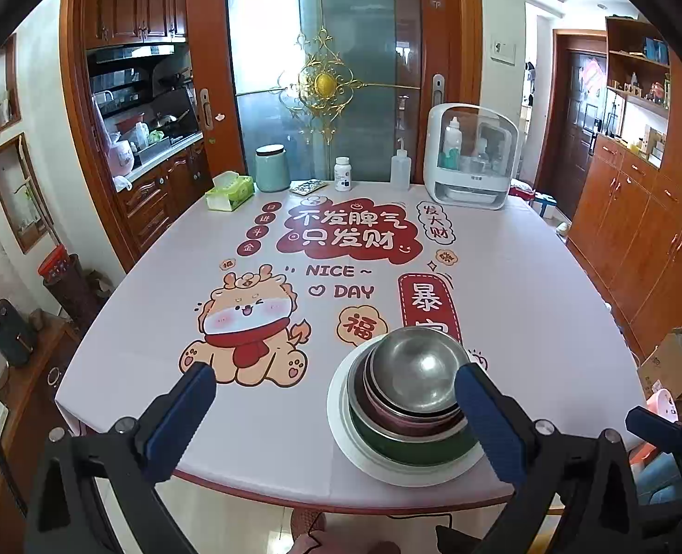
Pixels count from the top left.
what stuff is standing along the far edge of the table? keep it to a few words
tissue pack, teal canister, white bottles, clear-fronted case
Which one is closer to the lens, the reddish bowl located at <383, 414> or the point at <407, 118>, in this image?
the reddish bowl located at <383, 414>
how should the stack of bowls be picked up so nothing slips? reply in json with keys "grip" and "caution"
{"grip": "support the stack from underneath with both grippers, or lift one bowl at a time by its rim", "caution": "keep it level and move slowly, since the nested bowls are loose and can slide"}
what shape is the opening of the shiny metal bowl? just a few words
round, like a circle
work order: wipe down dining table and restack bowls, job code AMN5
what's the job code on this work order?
the job code is AMN5.
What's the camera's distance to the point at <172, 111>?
1.768 m
